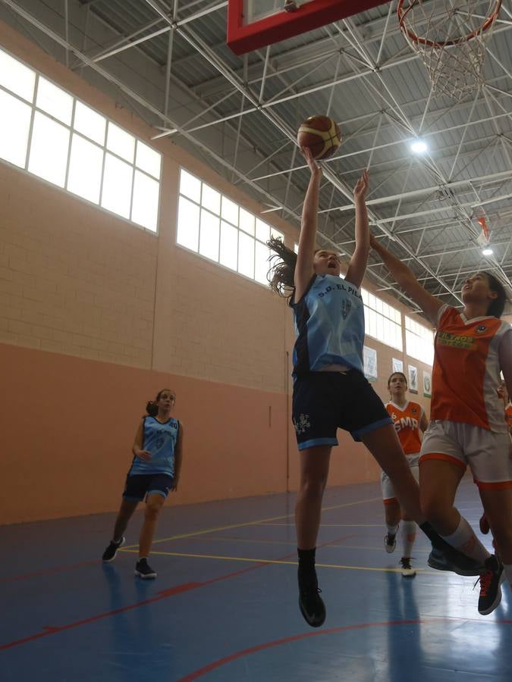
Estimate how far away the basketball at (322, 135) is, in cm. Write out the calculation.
Opposite edges: (319, 115), (319, 160)
True span ≈ 27.6 cm
Span in the image = 160 - 115 = 45 px
Focal length ≈ 560 px
Depth = focal length × true span / span in the image = 560 × 27.6 / 45 = 343.5 cm
